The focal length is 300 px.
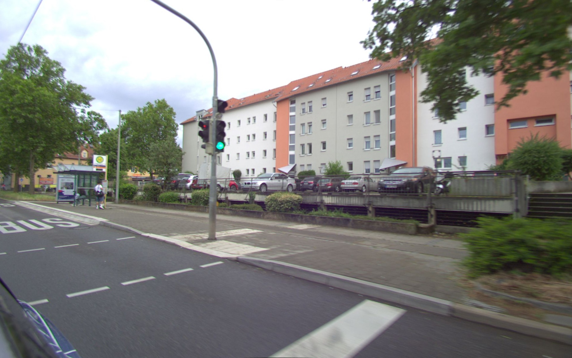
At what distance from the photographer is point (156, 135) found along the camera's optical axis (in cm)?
5597

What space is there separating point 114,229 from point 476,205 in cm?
1254

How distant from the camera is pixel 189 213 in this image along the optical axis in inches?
747

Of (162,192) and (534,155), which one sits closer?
(534,155)

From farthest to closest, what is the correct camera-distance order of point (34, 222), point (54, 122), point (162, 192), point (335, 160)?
point (335, 160) > point (54, 122) > point (162, 192) > point (34, 222)

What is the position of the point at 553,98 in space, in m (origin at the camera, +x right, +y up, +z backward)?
(21.11, 6.01, -23.04)

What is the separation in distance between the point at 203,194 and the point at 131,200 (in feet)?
43.0

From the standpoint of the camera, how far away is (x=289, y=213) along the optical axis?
14386 millimetres

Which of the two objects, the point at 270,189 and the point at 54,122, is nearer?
the point at 270,189

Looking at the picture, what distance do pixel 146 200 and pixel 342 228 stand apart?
61.8 feet

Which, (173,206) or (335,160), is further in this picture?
(335,160)

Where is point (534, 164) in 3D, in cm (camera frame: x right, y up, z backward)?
(1310, 70, -1543)

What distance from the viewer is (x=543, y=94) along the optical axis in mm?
23423

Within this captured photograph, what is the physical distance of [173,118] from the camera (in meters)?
61.3

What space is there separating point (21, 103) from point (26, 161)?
450 inches

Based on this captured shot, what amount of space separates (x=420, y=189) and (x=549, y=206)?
513cm

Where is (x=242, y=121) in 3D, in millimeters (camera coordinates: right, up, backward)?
(-6384, 8884, -48434)

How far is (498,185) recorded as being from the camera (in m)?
10.6

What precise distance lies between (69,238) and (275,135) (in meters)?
36.5

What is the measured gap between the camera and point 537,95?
77.7ft

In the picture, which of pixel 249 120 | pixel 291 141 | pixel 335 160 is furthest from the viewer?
pixel 249 120

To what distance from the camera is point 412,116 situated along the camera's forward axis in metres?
29.4

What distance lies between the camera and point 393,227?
1081 cm
